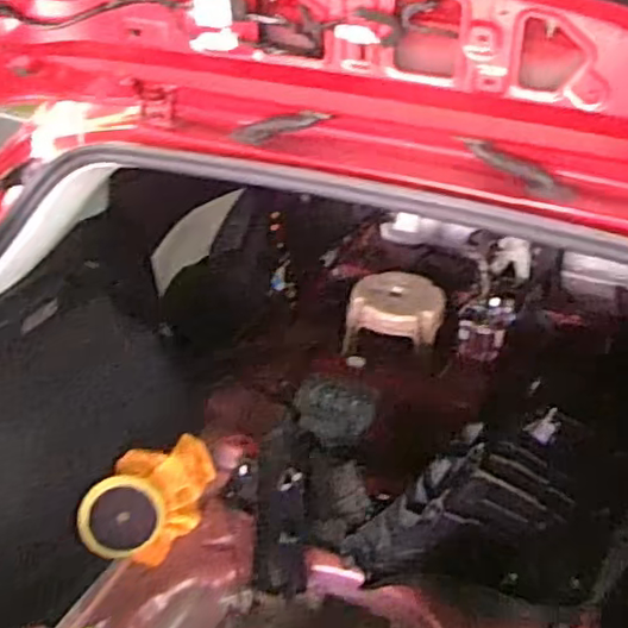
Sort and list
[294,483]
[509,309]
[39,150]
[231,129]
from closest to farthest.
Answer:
[231,129] → [39,150] → [294,483] → [509,309]

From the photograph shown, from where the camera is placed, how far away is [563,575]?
4.368 feet

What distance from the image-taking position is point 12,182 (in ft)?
3.73

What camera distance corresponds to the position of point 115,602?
4.577 ft

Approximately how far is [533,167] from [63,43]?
641mm

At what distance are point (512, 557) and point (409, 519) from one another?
7.99 inches

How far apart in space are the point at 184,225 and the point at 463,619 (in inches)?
44.76

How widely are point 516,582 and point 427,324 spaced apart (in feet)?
3.95

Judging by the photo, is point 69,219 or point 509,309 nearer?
point 69,219

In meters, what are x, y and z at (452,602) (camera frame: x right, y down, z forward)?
(0.258, 0.534, 1.364)

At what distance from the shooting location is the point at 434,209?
1.04 m

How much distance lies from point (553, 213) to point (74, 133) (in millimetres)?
733

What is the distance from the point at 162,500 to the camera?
145.9 centimetres

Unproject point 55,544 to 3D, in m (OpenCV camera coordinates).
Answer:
(-0.460, 0.410, 1.362)

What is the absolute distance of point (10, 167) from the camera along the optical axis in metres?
1.14

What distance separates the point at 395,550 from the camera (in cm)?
141.1

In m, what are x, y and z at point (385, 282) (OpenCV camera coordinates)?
(0.265, -0.116, 2.656)

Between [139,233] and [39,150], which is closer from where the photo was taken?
[39,150]

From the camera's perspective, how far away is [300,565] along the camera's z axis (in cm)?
144.2

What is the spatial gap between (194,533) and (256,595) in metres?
0.17

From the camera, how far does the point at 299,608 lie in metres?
1.39

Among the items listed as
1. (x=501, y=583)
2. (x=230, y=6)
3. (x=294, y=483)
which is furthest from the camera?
(x=294, y=483)

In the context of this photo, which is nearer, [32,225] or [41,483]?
[32,225]
